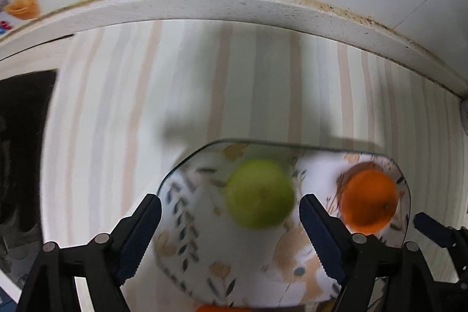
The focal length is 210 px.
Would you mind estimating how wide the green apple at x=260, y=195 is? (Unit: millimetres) 47 millimetres
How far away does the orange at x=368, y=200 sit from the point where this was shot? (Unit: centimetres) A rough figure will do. 14 centimetres
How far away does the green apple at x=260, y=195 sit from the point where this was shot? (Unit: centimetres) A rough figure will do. 13 centimetres
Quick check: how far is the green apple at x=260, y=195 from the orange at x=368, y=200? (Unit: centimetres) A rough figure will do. 10 centimetres
